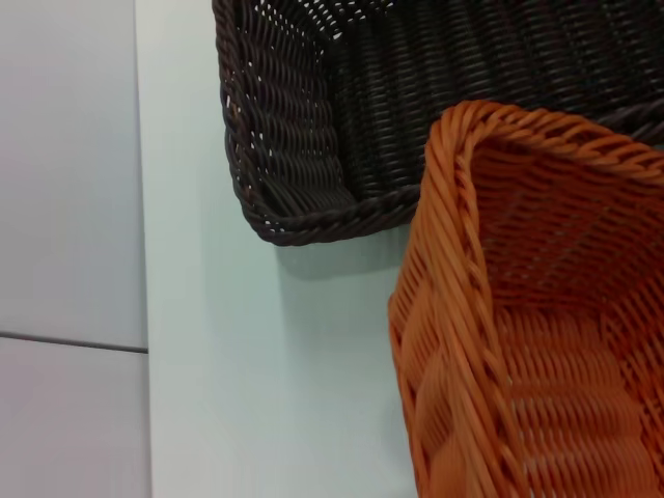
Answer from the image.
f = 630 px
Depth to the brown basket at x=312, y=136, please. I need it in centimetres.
39.3 centimetres.

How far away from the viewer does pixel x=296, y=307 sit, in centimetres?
42.2 centimetres.

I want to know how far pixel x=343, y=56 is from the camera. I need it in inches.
17.2 inches.

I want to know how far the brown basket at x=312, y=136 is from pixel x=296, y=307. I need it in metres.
0.114 metres.

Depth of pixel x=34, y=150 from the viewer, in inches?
18.1 inches.

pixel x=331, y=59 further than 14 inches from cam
Yes.

